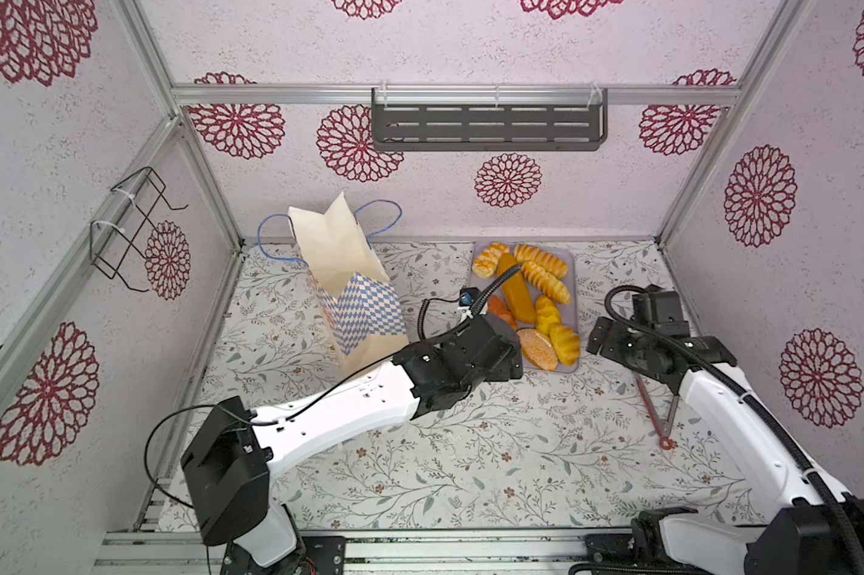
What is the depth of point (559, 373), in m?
0.977
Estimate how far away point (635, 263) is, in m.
1.195
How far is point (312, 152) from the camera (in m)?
1.075
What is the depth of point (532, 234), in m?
1.288
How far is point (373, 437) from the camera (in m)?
0.892
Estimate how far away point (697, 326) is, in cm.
112.3
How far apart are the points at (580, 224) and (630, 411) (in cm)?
55.0
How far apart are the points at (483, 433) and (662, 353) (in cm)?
42.2
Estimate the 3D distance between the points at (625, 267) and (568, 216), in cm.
20.4
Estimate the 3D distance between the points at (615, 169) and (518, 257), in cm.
32.0
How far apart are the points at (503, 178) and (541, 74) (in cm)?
27.2
